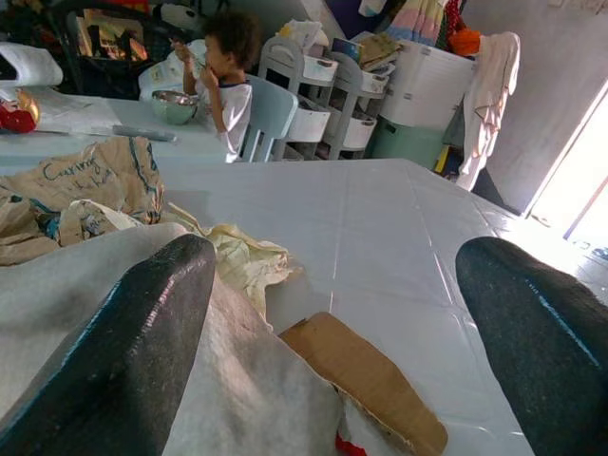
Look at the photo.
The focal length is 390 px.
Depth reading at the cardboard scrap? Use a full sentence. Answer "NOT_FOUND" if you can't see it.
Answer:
The distance from the camera to the cardboard scrap comes out to 21.3 centimetres.
